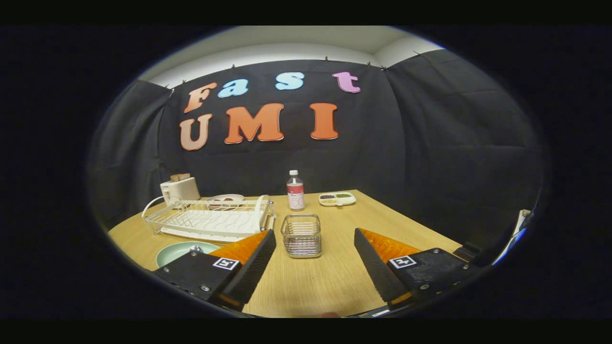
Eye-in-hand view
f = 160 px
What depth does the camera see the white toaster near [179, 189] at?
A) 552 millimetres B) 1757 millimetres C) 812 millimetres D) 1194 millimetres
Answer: A
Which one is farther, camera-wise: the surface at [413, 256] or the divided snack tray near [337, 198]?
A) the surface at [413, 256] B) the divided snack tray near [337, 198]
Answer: B
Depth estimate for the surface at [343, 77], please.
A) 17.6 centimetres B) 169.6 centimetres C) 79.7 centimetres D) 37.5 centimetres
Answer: C
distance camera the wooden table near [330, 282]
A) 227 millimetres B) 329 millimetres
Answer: A
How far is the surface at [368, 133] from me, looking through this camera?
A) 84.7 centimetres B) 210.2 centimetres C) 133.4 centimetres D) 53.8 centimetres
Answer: A
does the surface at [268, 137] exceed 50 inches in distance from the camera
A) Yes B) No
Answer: B
